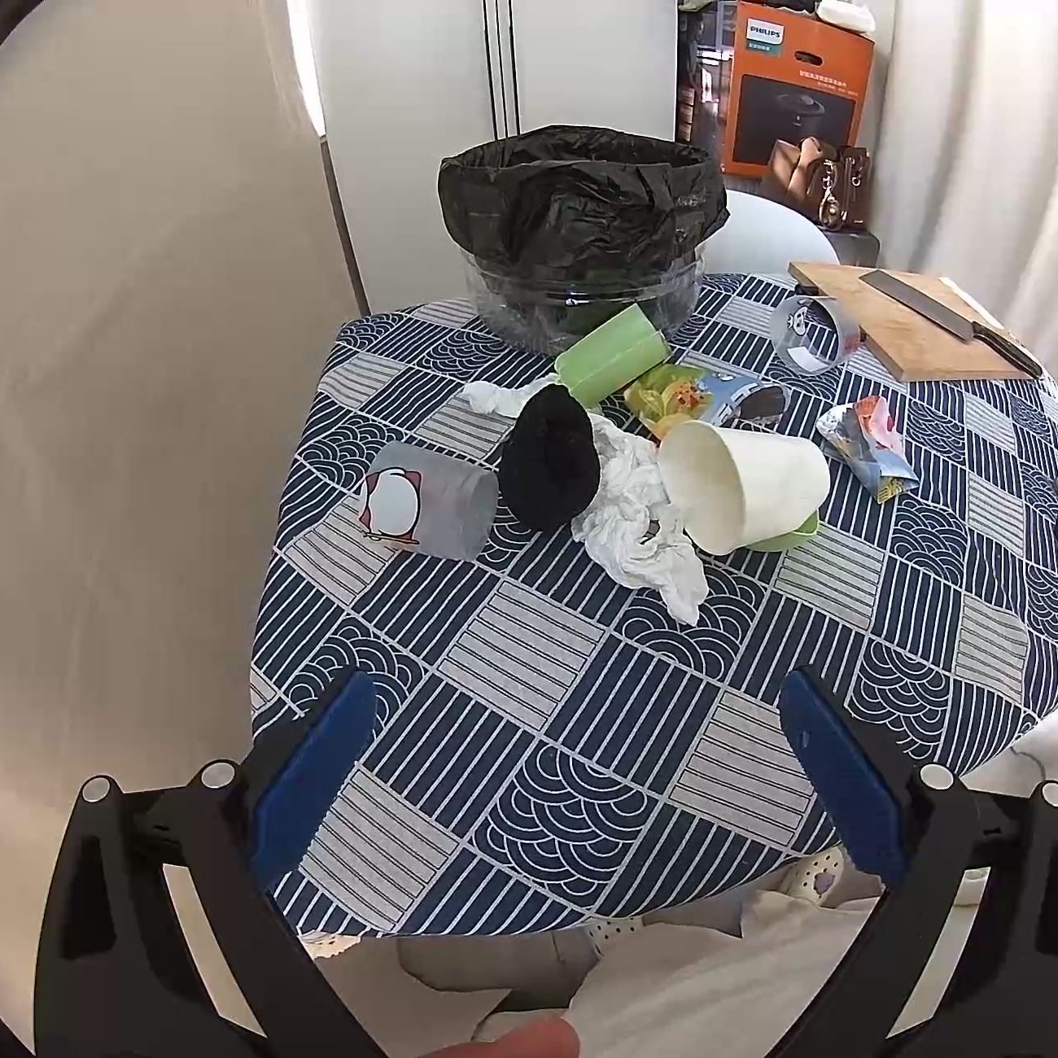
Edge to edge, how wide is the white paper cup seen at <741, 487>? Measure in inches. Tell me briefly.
Something like 2.5 inches.

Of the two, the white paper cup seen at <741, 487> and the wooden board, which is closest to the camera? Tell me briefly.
The white paper cup is nearer the lens.

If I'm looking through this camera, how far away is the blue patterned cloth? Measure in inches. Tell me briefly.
9.8 inches, roughly.

